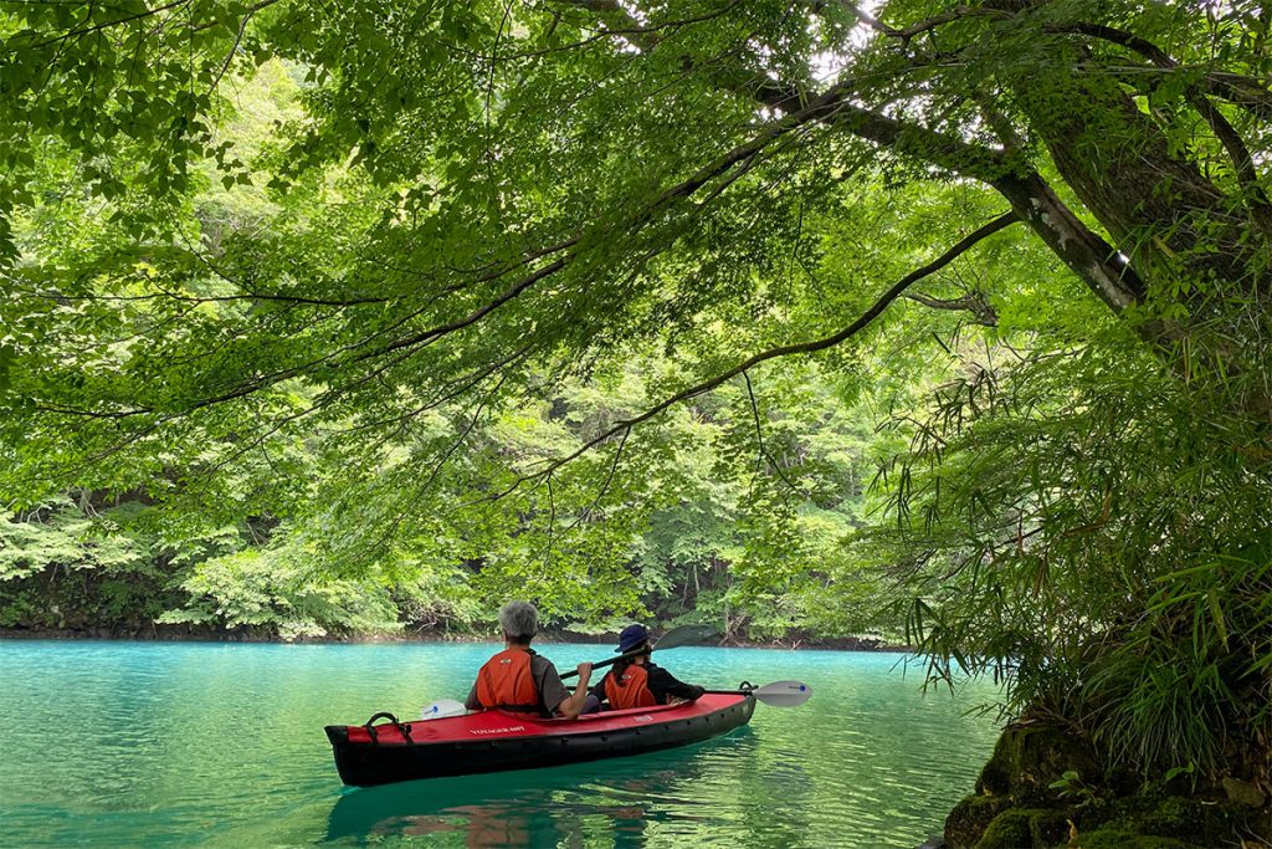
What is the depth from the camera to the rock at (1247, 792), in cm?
351.8
